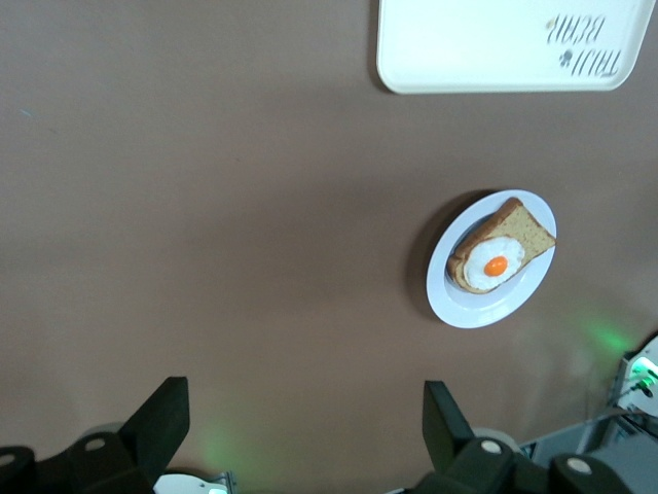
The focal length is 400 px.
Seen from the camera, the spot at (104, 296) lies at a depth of 445 millimeters.
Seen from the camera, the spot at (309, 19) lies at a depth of 395 millimeters.
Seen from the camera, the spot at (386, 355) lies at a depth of 628 millimeters.
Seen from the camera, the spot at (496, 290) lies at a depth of 612 millimeters.
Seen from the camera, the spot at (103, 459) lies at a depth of 100 millimeters.
